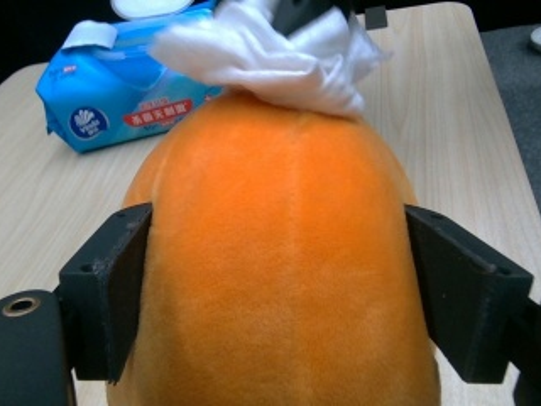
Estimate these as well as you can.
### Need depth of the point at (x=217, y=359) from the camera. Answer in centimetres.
6.2

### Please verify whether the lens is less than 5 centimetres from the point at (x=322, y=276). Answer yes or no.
No

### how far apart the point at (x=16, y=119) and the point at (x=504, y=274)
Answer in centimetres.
49.8

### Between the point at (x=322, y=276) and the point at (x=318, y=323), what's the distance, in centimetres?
0.8

